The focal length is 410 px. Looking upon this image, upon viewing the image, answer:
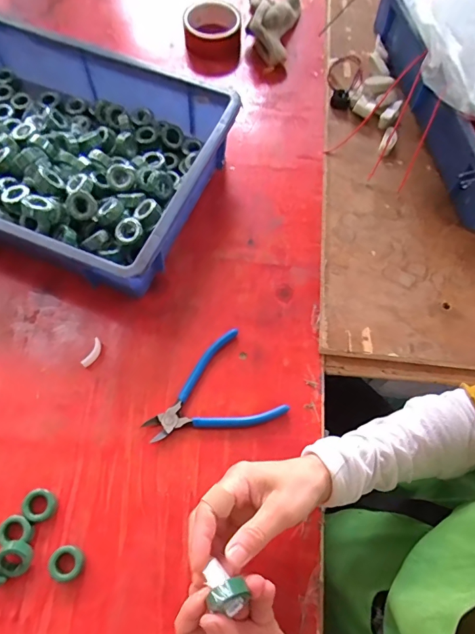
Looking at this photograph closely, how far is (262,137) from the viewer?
2.041 feet

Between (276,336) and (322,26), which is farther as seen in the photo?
(322,26)

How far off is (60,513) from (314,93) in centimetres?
66.4

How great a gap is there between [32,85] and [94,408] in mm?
494

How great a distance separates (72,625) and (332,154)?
0.628 m

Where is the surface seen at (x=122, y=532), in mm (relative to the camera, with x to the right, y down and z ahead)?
(-114, 215, 385)

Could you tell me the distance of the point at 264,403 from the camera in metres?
0.448

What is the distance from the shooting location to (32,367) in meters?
0.458

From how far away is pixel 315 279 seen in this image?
1.731 ft

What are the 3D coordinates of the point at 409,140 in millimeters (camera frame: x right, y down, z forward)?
(246, -247, 627)

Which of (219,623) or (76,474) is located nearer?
(219,623)

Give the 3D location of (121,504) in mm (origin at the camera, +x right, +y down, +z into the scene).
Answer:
(-118, 191, 396)

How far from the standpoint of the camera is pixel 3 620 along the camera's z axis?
346mm

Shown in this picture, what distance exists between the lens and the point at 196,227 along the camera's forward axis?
55.4cm

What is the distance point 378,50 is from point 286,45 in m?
0.140

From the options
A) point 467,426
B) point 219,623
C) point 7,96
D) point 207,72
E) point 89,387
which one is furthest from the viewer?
point 207,72

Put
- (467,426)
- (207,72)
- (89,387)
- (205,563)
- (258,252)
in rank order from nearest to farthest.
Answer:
(205,563) < (467,426) < (89,387) < (258,252) < (207,72)

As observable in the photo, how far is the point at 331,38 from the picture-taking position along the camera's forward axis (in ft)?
2.353

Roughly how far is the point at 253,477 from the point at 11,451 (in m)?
0.268

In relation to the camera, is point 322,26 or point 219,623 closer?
point 219,623

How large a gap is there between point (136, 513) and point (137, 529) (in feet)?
0.049

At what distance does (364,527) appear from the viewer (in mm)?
432

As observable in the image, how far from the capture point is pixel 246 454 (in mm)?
420
